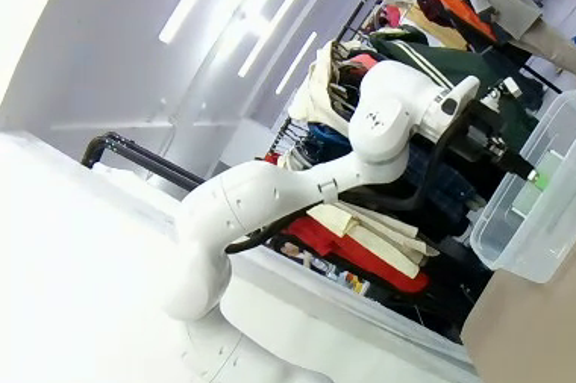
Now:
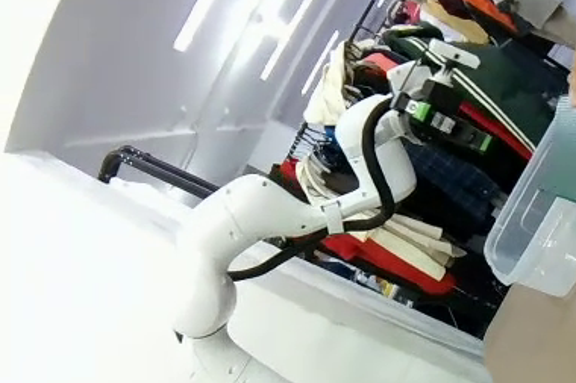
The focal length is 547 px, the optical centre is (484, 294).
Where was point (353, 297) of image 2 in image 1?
[327, 292]
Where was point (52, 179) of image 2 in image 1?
[38, 160]
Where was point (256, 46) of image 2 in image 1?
[238, 42]
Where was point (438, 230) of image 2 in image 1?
[414, 230]
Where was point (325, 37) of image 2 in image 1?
[302, 38]
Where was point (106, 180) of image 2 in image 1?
[90, 165]
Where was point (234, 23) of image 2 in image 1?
[218, 18]
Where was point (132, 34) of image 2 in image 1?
[122, 22]
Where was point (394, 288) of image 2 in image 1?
[365, 286]
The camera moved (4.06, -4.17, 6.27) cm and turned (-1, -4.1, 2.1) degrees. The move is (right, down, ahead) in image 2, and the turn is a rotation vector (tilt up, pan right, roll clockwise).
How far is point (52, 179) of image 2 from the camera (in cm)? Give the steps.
Match in image 1: (38, 160)
Lens distortion: too large to triangulate
Depth ≈ 156.8 cm
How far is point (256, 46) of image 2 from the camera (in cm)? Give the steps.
Match in image 1: (238, 42)
Lens distortion: too large to triangulate
Depth ≈ 426.0 cm
